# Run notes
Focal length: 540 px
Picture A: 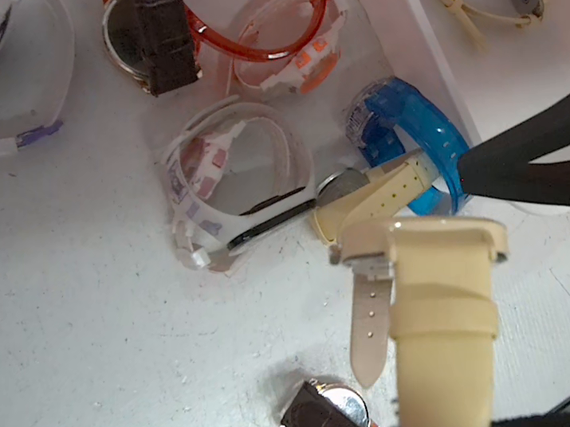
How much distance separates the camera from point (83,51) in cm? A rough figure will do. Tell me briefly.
Around 26 centimeters.
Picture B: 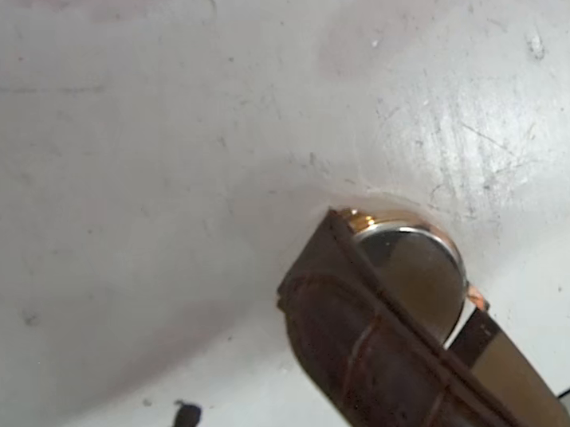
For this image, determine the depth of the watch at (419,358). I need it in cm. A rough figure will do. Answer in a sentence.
I'd estimate 9 centimeters.
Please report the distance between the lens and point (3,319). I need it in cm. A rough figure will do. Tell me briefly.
Roughly 13 centimeters from the viewpoint.
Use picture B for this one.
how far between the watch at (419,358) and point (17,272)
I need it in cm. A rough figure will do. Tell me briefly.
8 centimeters
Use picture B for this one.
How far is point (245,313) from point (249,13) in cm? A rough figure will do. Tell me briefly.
Best guess: 6 centimeters.
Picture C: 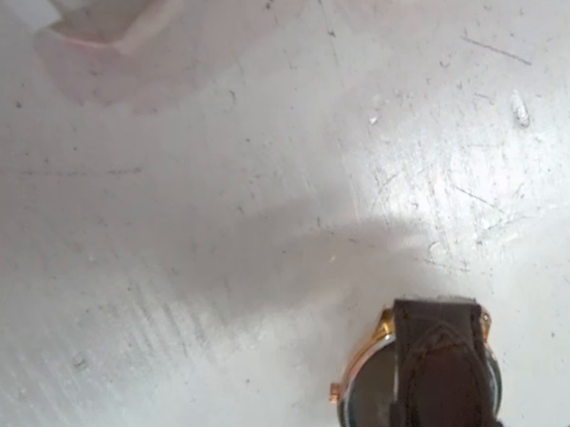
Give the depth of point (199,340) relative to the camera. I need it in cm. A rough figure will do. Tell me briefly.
15 centimeters or so.
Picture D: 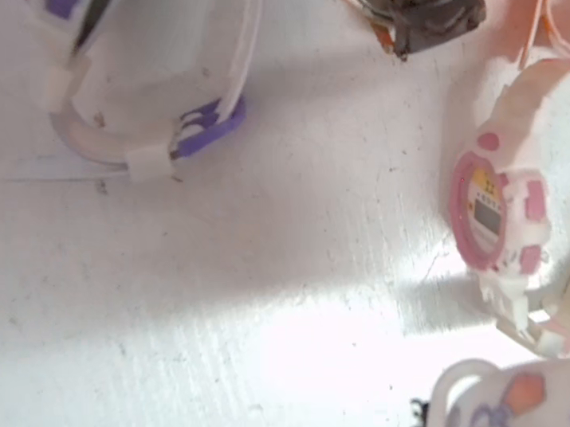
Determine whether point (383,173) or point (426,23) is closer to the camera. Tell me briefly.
Point (426,23).
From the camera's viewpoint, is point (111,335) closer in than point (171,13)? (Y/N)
N
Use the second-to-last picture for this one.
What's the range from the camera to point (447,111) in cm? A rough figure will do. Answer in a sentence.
It's roughly 13 centimeters from the lens.
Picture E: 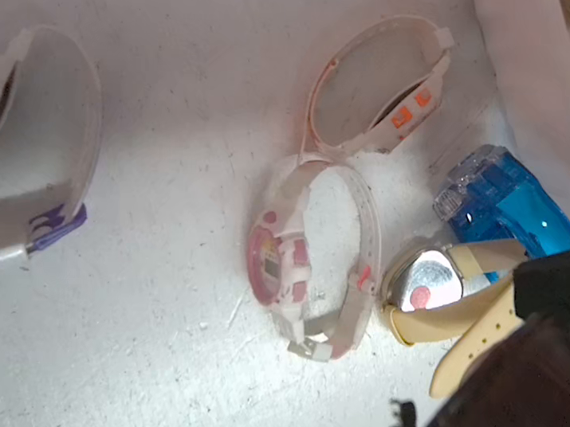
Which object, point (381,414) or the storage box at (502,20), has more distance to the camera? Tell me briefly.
Point (381,414), by depth.
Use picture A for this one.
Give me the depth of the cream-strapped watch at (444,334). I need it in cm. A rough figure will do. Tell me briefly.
Approximately 9 centimeters.
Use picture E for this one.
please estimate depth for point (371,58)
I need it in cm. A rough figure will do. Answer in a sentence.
The depth is 21 centimeters.
